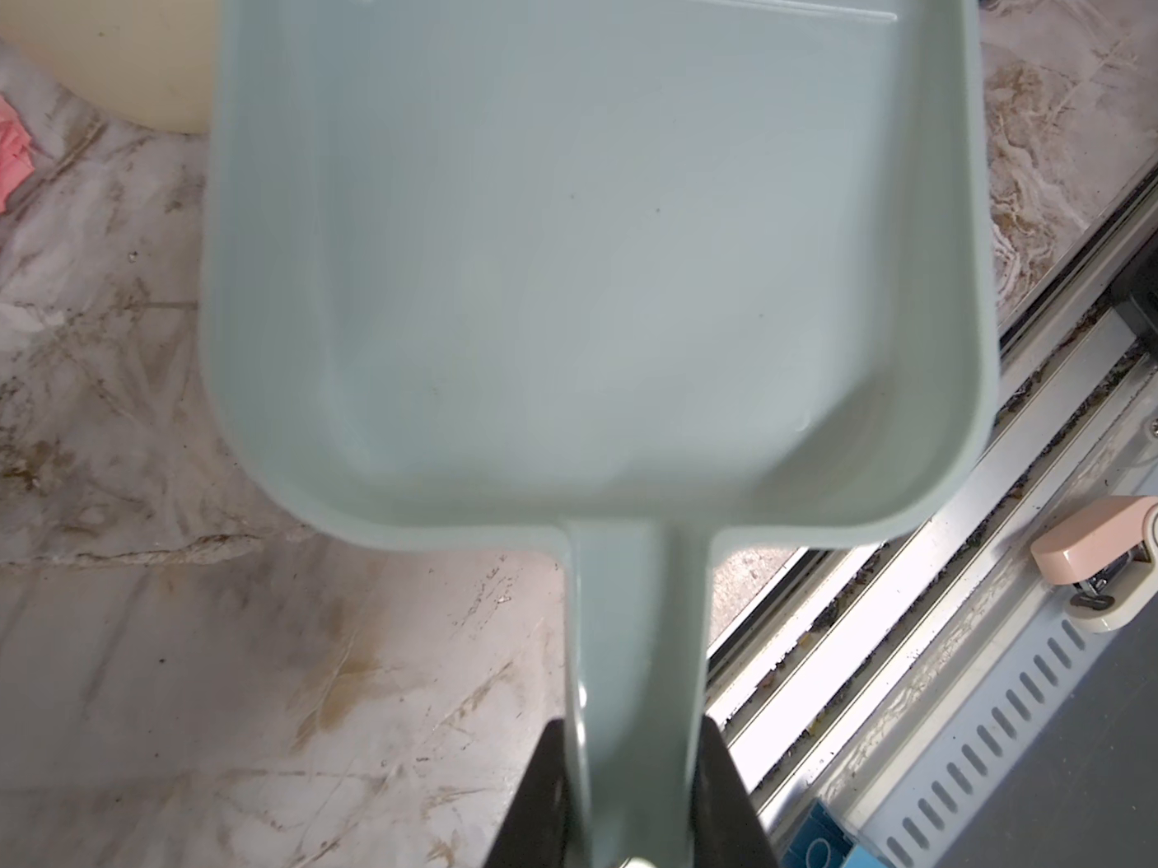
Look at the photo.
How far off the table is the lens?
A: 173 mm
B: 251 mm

B

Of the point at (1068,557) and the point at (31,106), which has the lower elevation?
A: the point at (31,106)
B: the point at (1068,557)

A

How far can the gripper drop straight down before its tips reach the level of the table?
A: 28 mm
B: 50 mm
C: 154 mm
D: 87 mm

C

